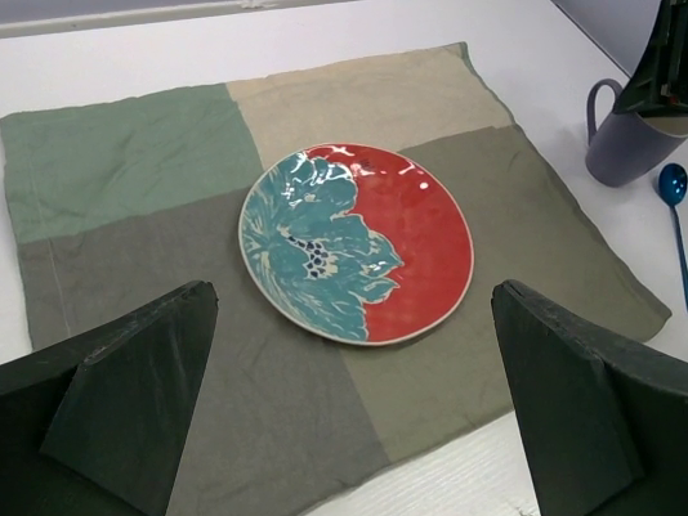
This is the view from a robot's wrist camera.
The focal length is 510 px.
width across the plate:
21 cm
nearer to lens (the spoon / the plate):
the plate
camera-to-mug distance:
55 cm
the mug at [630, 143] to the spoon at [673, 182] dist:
11 cm
